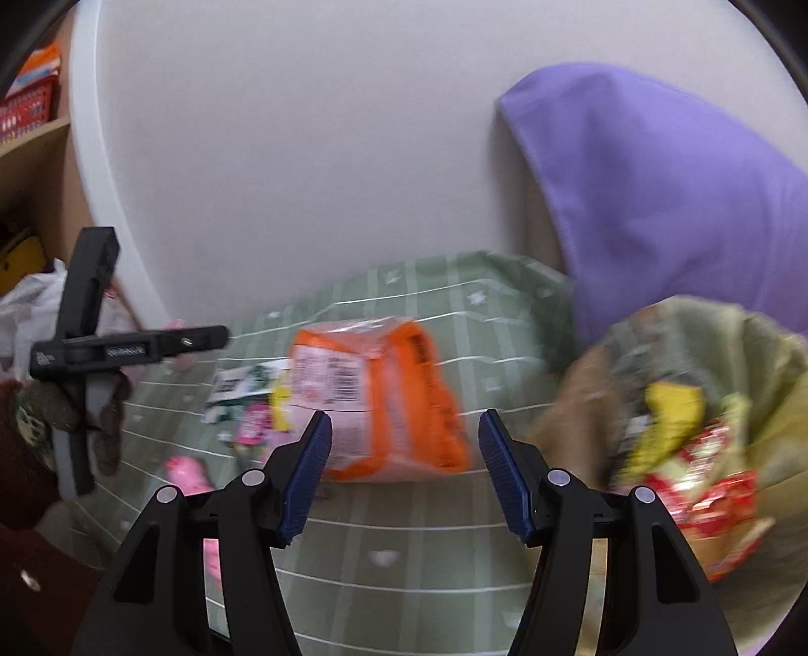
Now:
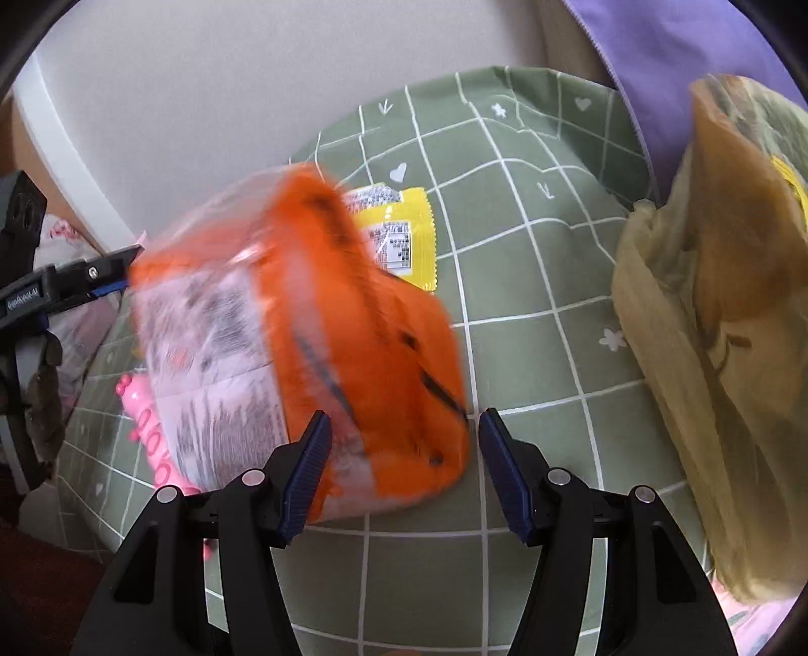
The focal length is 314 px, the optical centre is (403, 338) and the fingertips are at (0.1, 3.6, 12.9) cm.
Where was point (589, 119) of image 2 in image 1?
[545, 306]
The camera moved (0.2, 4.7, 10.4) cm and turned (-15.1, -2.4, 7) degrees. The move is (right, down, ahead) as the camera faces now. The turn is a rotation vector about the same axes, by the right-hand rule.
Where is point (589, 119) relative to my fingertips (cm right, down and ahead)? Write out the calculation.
Match in image 1: (545, 306)
Lens distortion: too large to triangulate
Depth ≈ 17.3 cm
Right of the camera ≈ 15.0 cm
Down from the camera ≈ -17.8 cm
From the fingertips = (right, down, depth) - fingertips = (15.0, -17.8, 17.3) - (0.1, 3.6, 12.9) = (14.9, -21.4, 4.4) cm
Would closing now pinch that exact spot? no
